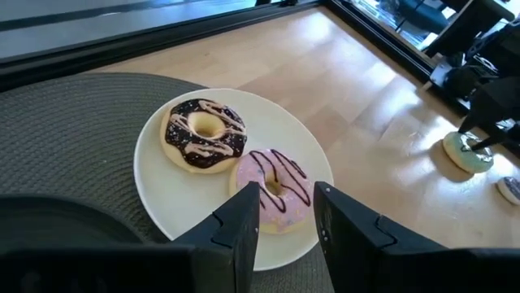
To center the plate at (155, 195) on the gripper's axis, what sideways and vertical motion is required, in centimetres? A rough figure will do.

left 10cm, then down 5cm

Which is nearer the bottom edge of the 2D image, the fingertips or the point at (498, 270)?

the point at (498, 270)

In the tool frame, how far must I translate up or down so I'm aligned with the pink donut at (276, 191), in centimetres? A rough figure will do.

down 6cm

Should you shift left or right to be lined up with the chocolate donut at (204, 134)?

left

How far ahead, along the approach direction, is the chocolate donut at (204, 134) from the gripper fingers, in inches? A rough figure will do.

~6in

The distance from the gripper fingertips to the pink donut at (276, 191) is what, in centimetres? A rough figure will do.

~14cm

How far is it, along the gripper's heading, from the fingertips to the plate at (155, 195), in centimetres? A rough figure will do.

~9cm

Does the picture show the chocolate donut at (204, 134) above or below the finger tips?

above

